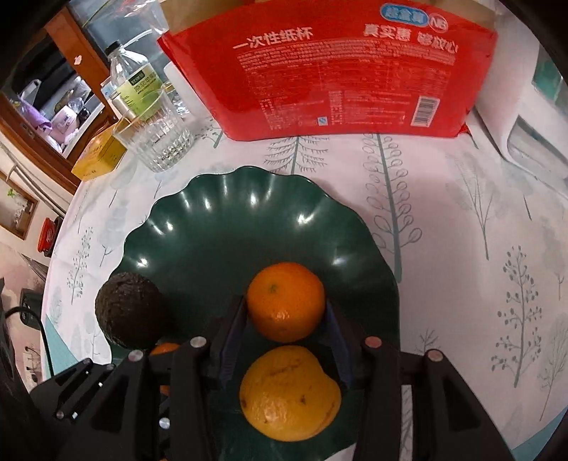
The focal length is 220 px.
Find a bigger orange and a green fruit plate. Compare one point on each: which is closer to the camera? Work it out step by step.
Bigger orange: pixel (284, 295), depth ≈ 10.6 cm
Green fruit plate: pixel (204, 240), depth ≈ 17.2 cm
Compare the depths: 10.6 < 17.2
Closer: bigger orange
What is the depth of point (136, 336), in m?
0.12
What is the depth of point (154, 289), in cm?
13.7
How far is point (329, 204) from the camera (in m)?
0.14
